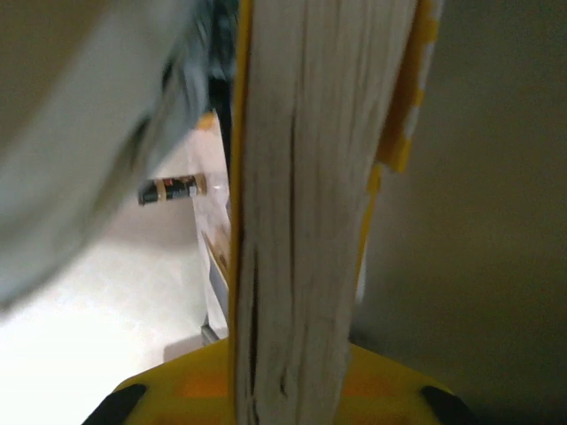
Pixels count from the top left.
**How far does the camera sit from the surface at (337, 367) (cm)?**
6.0 cm

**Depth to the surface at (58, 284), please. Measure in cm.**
63.9 cm

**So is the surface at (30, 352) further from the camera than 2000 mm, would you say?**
no

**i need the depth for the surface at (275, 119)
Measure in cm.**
5.1 cm

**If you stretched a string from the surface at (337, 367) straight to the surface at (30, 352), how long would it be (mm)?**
770 mm

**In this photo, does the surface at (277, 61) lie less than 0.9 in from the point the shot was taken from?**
no

